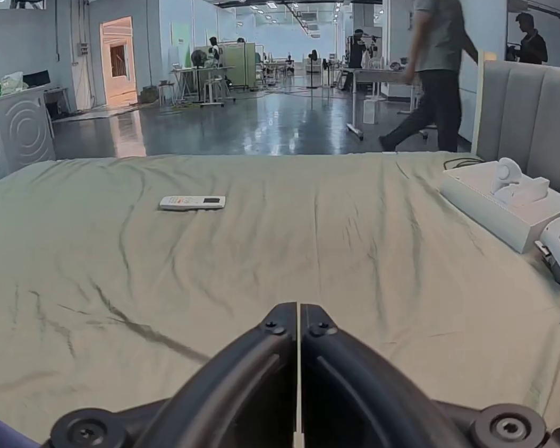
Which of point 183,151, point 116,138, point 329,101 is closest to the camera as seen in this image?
point 183,151

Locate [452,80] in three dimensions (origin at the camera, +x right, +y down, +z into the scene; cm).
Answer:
(136.3, -109.2, 192.6)

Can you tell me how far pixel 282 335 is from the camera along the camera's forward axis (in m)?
0.087

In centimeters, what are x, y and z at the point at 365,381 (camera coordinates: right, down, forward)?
(2.0, 3.9, 6.6)

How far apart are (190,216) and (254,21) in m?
7.018

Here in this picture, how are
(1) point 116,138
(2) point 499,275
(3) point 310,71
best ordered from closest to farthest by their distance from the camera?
(2) point 499,275 → (1) point 116,138 → (3) point 310,71

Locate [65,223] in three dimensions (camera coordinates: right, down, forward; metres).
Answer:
(-0.531, 0.017, 0.633)

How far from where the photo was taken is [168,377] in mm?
318

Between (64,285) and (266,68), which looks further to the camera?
(266,68)

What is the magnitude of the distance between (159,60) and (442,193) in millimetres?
7182

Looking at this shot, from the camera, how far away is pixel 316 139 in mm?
3127

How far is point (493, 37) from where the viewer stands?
1.893m

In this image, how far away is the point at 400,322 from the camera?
37.6 cm

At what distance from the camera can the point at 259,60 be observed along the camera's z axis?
6.139 m

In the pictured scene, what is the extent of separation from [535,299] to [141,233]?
2.409ft

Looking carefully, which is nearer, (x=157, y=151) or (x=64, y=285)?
(x=64, y=285)

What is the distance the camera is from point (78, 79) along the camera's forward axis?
18.946 feet

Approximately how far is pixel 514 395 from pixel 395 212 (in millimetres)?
454

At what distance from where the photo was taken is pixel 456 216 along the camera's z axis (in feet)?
1.941

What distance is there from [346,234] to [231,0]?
7561mm

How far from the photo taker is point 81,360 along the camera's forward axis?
0.322m

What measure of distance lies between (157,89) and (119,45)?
5.844ft

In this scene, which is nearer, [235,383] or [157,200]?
[235,383]
